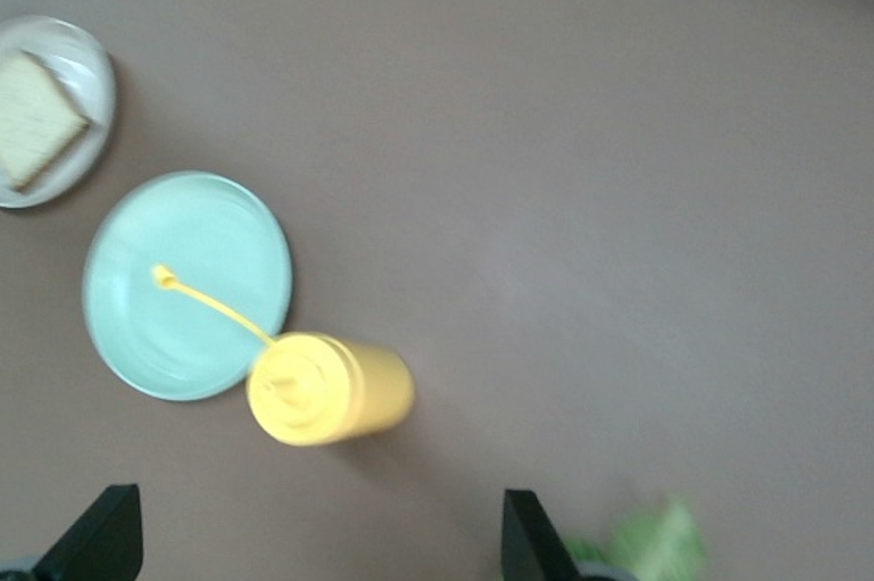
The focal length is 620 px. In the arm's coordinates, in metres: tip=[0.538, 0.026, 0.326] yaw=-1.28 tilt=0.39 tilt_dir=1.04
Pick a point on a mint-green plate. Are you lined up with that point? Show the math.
Mint-green plate: pixel (197, 223)
Where the gripper would land: (466, 422)
Error right in the picture ≈ -0.234 m
Error up in the picture ≈ 0.178 m
Picture right, in the arm's axes = (cos(yaw), sin(yaw)) = (cos(-1.28), sin(-1.28)) = (0.287, -0.958)
Picture up, in the arm's axes = (-sin(yaw), cos(yaw)) = (0.958, 0.287)
Move = error right · picture right + error up · picture up = -0.234 · (0.287, -0.958) + 0.178 · (0.958, 0.287) = (0.103, 0.275) m
Target = tip + move = (0.538, 0.026) + (0.103, 0.275) = (0.641, 0.301) m
Length of the move = √(0.103² + 0.275²) = 0.294 m
Lined up (within 0.02 m)? 0.294 ≥ 0.02, so no
